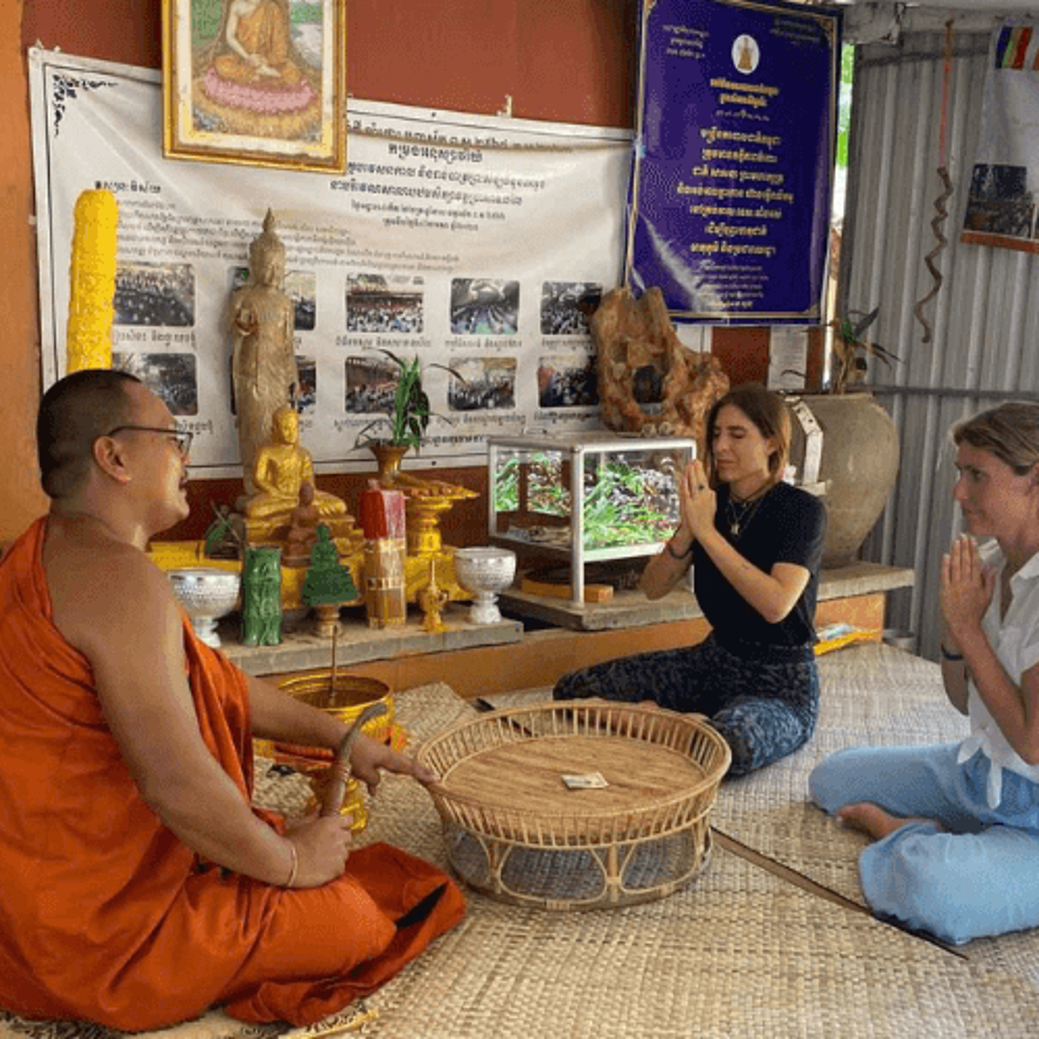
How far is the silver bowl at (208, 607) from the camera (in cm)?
392.0
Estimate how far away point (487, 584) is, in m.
4.50
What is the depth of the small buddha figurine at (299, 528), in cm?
427.0
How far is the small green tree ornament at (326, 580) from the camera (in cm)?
409.4
